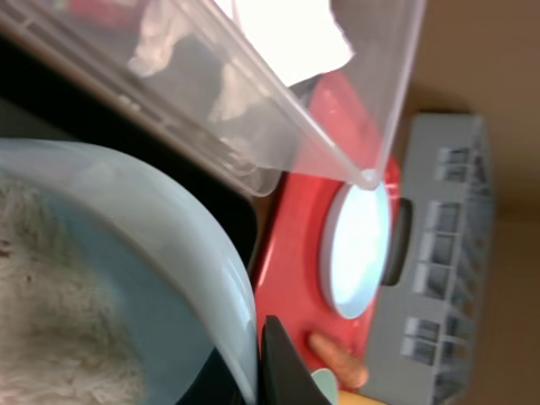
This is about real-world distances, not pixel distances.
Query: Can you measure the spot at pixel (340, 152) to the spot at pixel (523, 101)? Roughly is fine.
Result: From the spot at pixel (340, 152) to the spot at pixel (523, 101) it is 21 inches.
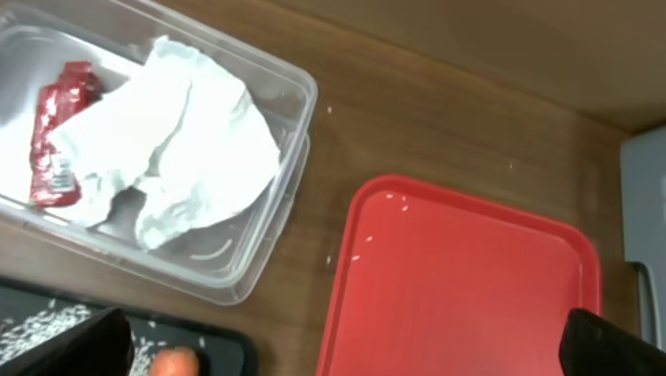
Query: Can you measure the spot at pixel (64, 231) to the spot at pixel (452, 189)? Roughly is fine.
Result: From the spot at pixel (64, 231) to the spot at pixel (452, 189) it is 14 inches.
